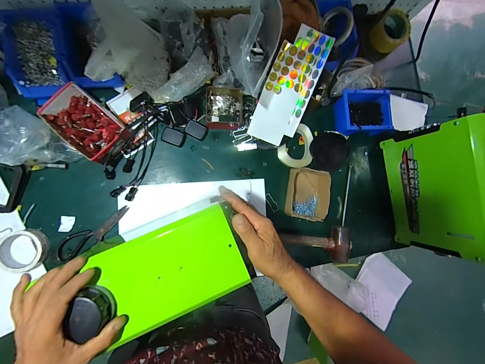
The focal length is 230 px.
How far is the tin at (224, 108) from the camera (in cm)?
62.8
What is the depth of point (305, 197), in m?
0.61
